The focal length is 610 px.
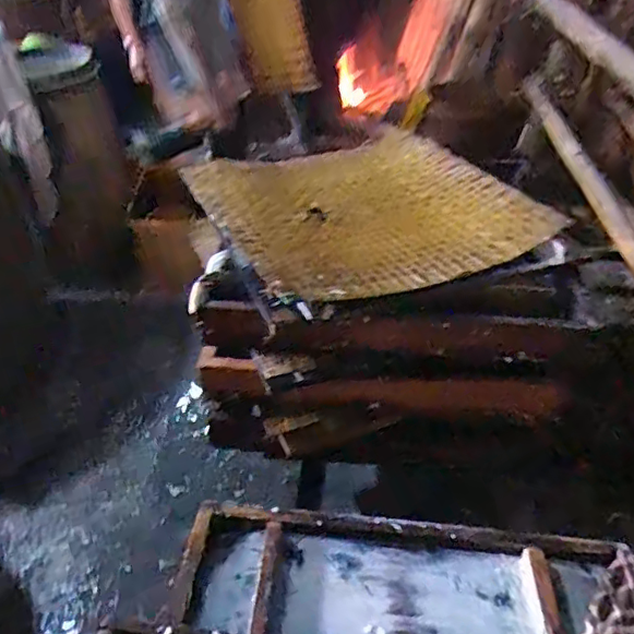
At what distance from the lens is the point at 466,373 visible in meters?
0.925

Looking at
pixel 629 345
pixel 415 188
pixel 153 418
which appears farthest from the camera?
pixel 153 418

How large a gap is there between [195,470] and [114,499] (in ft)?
0.683

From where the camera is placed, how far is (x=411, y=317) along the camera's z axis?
33.80 inches

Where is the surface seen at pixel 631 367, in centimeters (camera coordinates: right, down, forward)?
(65.1, 10.4, 129.1)

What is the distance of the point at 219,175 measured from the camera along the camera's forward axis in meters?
1.090

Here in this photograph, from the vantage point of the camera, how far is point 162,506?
1.489 meters

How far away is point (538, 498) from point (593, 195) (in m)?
1.074

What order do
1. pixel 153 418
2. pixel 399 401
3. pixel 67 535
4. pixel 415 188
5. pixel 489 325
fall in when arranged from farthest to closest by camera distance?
1. pixel 153 418
2. pixel 67 535
3. pixel 415 188
4. pixel 399 401
5. pixel 489 325

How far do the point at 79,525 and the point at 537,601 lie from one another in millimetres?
1085

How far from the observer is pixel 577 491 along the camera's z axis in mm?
1349

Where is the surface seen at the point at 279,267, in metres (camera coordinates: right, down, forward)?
(-0.051, -0.068, 0.843)

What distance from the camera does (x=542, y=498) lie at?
1.362 meters

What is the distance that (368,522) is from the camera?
0.805 m

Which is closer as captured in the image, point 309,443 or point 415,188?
point 309,443

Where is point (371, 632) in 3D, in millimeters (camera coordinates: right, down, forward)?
(63, 366, 705)

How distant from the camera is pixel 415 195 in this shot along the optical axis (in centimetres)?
113.5

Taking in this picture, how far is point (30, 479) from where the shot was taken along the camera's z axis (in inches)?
60.74

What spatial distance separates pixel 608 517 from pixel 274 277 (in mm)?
978

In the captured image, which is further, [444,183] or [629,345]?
[629,345]

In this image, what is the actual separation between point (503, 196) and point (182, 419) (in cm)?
96.7

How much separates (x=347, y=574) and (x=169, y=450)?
915 millimetres

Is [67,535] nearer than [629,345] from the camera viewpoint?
No
